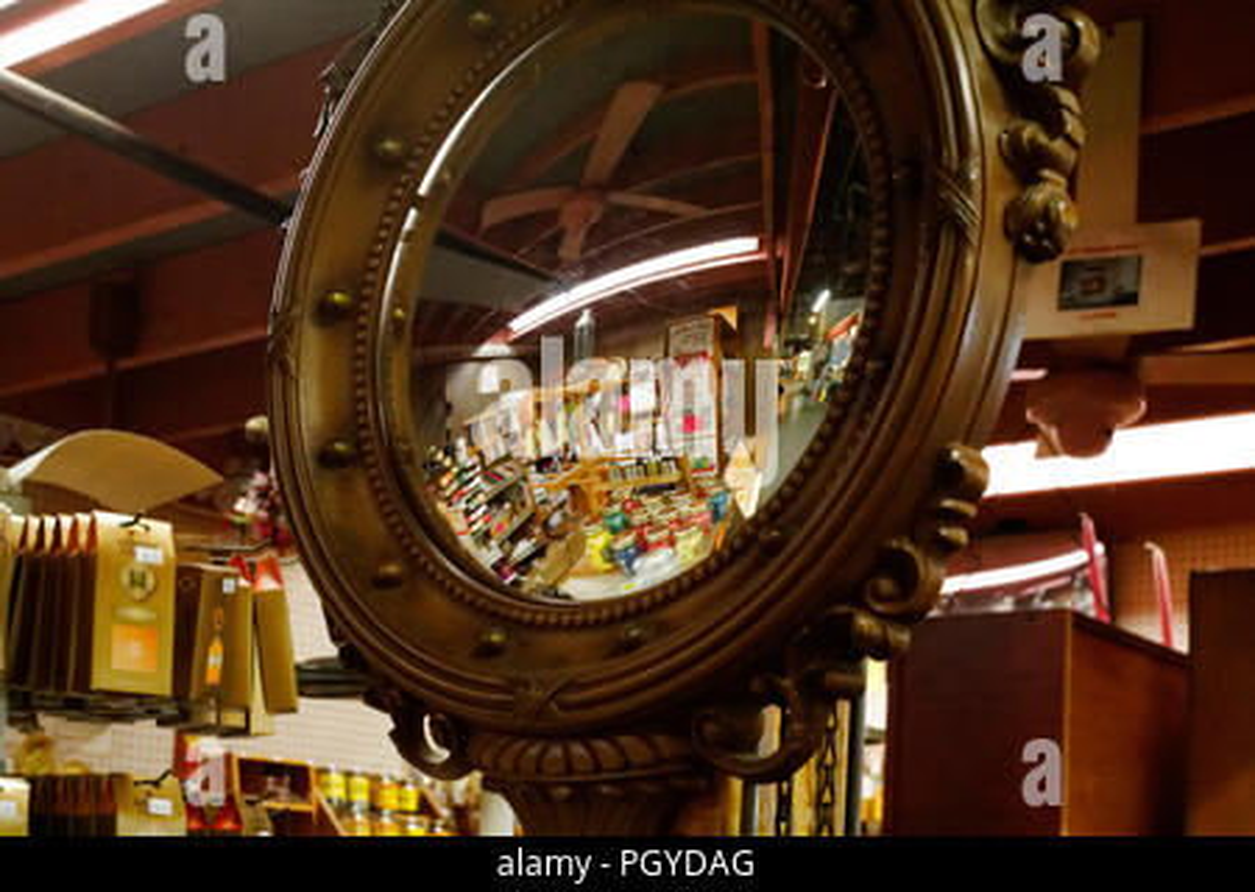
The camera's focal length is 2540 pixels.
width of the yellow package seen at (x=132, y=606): 0.09 meters
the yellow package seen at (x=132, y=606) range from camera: 2.80 meters
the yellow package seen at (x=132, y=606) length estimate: 0.19 meters
